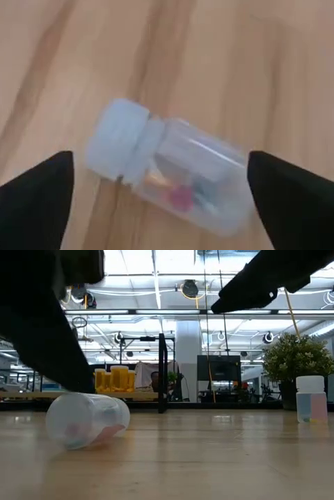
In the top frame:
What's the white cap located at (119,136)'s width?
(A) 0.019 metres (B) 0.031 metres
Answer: A
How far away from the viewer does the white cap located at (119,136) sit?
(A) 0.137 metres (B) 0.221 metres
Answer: A
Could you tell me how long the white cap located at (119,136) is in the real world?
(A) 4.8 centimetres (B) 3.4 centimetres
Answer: B
